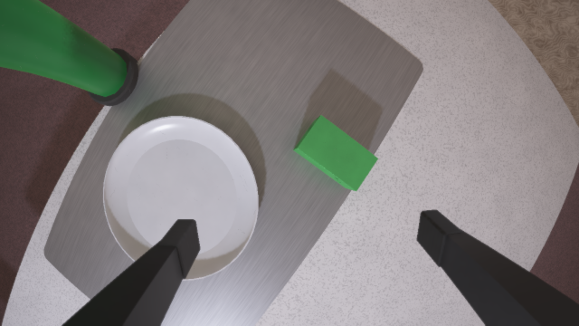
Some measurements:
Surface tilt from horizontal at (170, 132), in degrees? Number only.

23

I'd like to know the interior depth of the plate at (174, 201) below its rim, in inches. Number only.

0.9

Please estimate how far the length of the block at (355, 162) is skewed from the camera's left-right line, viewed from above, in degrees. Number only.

36

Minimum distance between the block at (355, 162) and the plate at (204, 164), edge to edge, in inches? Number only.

2.5

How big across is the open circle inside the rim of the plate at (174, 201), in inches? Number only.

9.0

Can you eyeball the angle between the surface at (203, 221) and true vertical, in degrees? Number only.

90

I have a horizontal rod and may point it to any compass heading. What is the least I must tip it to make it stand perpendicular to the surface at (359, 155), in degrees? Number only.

90

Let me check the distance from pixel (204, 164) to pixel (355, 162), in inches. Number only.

8.2

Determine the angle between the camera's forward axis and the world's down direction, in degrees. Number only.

5

